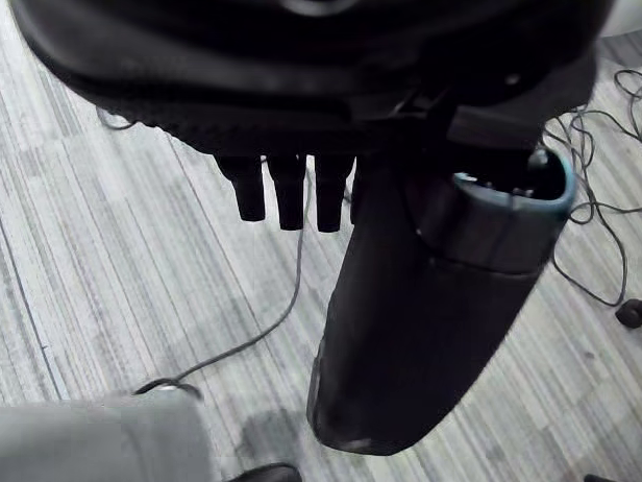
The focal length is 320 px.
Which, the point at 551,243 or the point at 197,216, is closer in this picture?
the point at 551,243

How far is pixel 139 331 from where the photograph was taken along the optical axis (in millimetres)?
576

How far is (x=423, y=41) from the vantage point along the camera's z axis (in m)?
0.044

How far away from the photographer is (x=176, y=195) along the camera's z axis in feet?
2.151

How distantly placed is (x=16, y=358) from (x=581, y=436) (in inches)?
44.16

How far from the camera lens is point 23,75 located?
68.7 cm

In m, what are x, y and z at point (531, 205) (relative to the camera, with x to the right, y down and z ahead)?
(0.043, -0.007, 0.064)

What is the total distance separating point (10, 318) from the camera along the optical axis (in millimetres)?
551

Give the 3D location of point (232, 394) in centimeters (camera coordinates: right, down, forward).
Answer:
(-15.8, 27.7, 56.8)

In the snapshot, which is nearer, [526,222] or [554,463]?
[526,222]

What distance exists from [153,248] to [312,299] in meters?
0.318

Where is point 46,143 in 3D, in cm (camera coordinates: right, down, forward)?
(-53.6, -19.0, 64.9)

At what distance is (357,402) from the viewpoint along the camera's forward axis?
164 mm

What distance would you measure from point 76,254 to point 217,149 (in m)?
0.684

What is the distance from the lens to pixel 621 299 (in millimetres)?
798

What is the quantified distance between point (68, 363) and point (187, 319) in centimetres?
19.4

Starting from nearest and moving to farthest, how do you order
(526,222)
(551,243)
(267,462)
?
(526,222) < (551,243) < (267,462)

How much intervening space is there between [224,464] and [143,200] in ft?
1.654

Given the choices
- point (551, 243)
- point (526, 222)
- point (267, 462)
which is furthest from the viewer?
point (267, 462)

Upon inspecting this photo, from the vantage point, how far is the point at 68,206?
2.036ft

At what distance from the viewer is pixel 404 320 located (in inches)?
3.64

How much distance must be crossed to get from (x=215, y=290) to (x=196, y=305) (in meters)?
0.042

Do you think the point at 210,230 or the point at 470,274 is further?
the point at 210,230
